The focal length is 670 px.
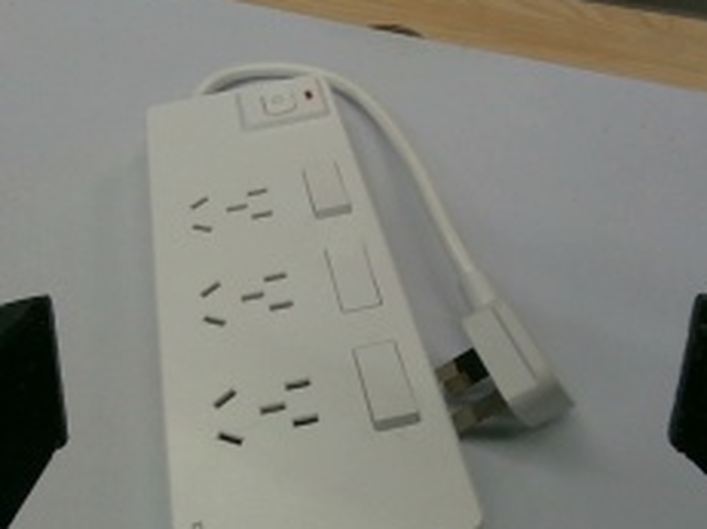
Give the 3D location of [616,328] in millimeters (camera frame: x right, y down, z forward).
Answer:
(94, 23, 245)

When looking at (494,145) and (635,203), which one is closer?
(635,203)

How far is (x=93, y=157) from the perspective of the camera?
316 millimetres

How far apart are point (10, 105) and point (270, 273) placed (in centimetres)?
21.0

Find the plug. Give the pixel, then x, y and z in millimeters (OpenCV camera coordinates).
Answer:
[503, 371], at (44, 32, 200)

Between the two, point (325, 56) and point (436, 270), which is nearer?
point (436, 270)

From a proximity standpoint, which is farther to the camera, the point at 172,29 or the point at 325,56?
the point at 172,29

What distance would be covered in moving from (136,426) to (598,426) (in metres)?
0.155

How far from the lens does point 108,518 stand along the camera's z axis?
8.12 inches

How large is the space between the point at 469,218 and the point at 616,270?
60 mm

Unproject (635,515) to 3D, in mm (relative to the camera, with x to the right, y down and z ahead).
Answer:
(84, 75, 204)

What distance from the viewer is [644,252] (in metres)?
0.267

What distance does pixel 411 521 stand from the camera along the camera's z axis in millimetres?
180

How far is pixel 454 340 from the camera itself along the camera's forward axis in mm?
243

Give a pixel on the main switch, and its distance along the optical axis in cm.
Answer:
(276, 102), 29.1 cm

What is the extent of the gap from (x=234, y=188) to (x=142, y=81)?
0.131 metres

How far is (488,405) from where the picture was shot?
0.216 metres

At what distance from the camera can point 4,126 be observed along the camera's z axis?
334 mm

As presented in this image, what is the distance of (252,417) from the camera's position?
20.0 centimetres
